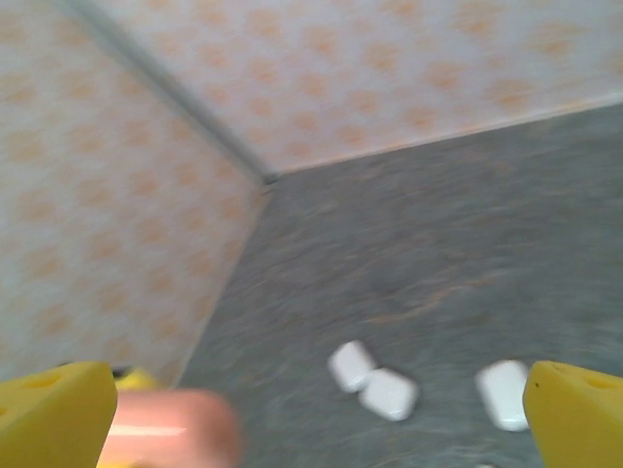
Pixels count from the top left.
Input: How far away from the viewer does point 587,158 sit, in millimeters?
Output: Depth: 478 millimeters.
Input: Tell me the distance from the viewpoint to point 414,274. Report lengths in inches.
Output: About 21.4 inches.
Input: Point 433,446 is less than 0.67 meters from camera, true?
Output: Yes.
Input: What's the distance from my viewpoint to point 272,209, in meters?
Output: It's 0.870 meters away.
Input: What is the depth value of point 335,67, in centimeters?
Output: I'd say 64.8 centimeters.
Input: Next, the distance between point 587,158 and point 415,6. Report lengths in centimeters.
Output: About 28.3 centimeters, straight-line.
